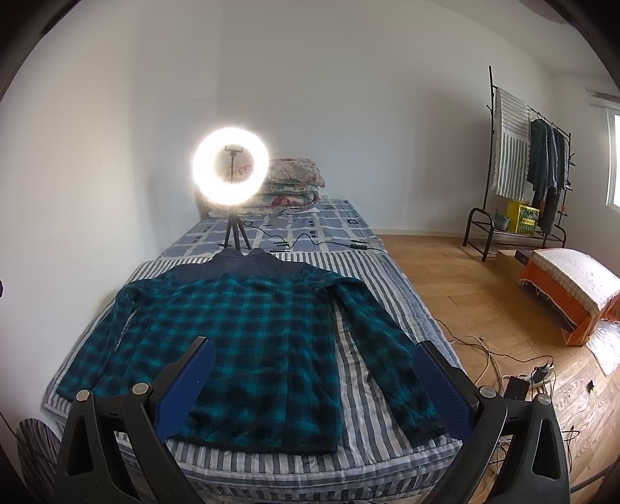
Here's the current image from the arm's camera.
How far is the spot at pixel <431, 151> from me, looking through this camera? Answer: about 177cm
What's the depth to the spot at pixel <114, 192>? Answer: about 64cm
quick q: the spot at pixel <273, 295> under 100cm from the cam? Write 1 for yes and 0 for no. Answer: 1
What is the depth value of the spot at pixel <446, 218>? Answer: about 206cm
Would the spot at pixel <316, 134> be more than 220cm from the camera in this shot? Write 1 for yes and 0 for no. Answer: 0
